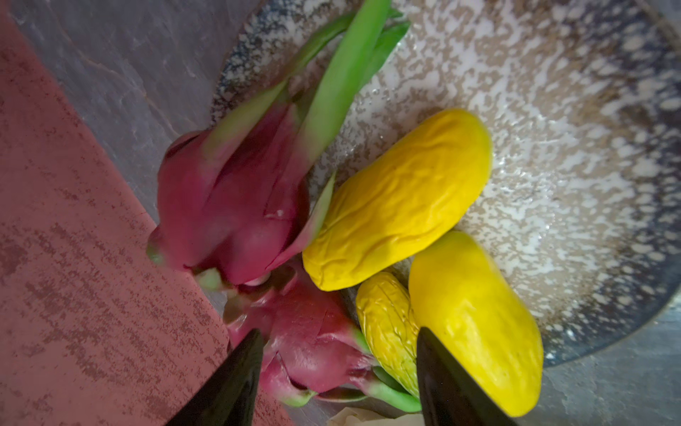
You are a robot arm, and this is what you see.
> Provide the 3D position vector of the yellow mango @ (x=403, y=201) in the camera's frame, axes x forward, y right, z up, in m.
(0.107, 0.030, 0.003)
